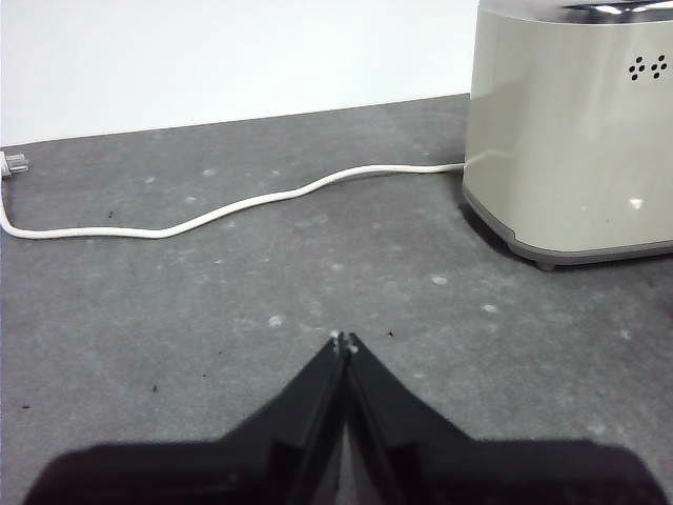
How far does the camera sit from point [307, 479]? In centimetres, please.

7.8 cm

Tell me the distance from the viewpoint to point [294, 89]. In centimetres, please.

73.6 cm

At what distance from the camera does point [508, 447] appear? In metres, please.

0.056 m

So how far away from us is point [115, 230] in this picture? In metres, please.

0.441 m

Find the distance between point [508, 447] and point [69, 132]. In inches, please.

30.9 in

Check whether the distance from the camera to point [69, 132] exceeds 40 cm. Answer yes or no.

Yes

